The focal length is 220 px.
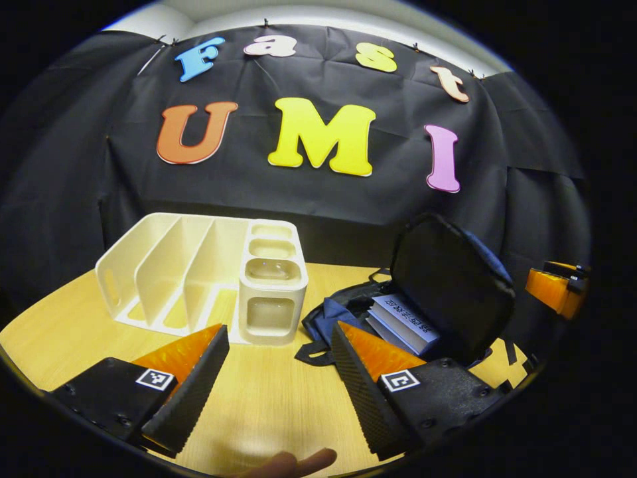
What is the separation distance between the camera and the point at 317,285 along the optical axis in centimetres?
55.9

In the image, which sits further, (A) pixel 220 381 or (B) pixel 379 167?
(B) pixel 379 167

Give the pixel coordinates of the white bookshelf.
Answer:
(203,275)

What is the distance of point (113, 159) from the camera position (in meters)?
0.47

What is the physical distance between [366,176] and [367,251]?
294 mm

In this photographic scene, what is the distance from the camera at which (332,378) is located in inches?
10.03

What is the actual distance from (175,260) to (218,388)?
1.058 ft

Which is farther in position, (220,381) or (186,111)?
(186,111)

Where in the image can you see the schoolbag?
(442, 285)

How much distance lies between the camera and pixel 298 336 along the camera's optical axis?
1.124 feet

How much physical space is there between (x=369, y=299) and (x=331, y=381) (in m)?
0.22

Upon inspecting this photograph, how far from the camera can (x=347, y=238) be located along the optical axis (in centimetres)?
71.0

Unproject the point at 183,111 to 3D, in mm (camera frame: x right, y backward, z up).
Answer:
(-470, -523, 552)

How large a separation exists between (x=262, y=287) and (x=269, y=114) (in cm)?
65.6

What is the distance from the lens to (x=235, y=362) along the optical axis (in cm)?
24.8

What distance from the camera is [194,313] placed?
0.31 m

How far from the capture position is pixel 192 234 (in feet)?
1.36

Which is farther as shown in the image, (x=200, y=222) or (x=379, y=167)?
(x=379, y=167)

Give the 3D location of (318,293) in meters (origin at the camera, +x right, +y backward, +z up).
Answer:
(0.002, -0.516, -0.155)

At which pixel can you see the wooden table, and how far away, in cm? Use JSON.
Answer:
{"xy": [262, 398], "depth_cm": 19.3}
